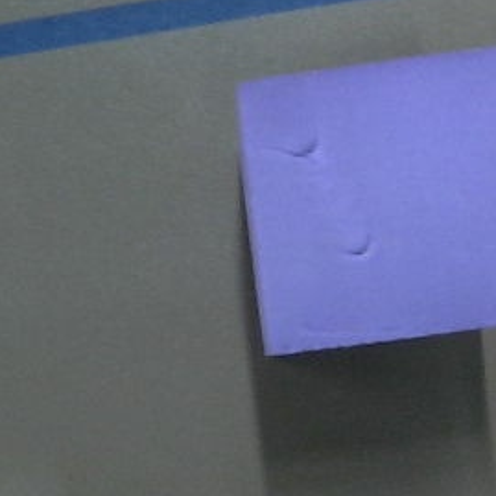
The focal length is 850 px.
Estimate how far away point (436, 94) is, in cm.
18.2
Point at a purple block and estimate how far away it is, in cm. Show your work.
Position in the image: (395, 211)
Edge pixels: (377, 64), (413, 336)
Apparent size = sqrt((413 - 377)**2 + (336 - 64)**2) = 274 px
Real size ~ 5.9 cm
Depth = focal length * real size / apparent size = 850 * 5.9 / 274 = 18.3 cm
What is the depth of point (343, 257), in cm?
17.9
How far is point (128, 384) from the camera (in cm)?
23.9
